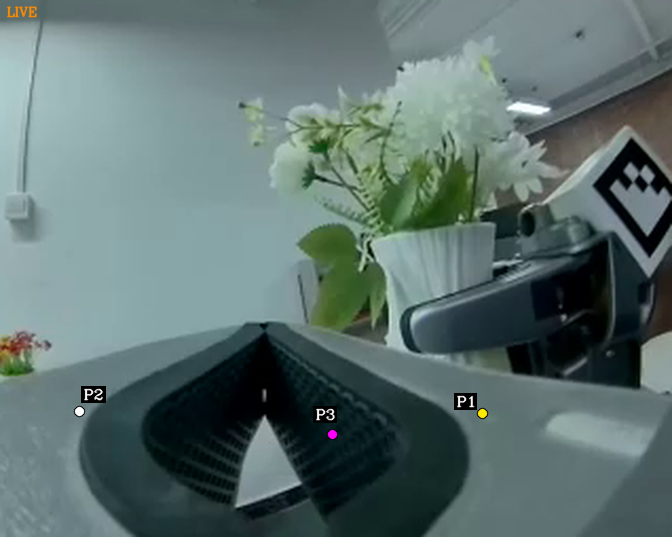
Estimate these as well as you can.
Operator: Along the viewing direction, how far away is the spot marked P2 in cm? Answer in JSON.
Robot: {"answer_cm": 4.8}
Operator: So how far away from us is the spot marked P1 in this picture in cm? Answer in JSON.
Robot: {"answer_cm": 5.9}
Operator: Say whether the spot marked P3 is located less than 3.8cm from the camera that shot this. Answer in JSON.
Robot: {"answer": false}
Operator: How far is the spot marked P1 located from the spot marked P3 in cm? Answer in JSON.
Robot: {"answer_cm": 2.9}
